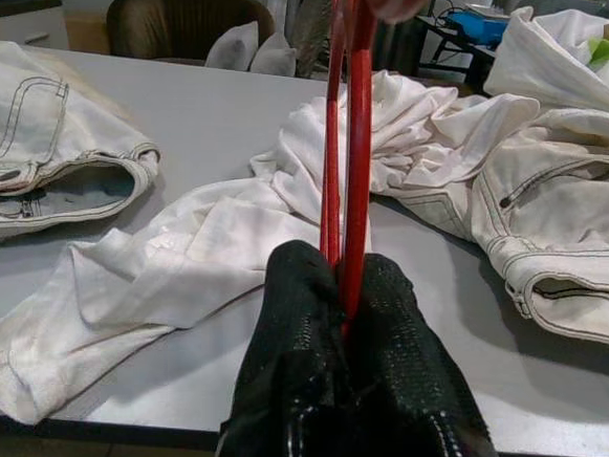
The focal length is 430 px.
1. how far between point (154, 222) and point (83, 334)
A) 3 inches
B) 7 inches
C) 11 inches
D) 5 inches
D
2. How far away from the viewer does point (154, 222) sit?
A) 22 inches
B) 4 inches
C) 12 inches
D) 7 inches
C
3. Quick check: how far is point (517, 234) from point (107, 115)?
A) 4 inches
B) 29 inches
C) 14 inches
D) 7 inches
C
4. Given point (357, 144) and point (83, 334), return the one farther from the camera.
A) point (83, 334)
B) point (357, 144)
A
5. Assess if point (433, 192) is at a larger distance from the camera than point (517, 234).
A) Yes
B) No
A
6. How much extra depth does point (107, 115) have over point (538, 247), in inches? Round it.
4 inches
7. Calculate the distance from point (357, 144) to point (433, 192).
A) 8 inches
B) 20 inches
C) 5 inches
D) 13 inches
D
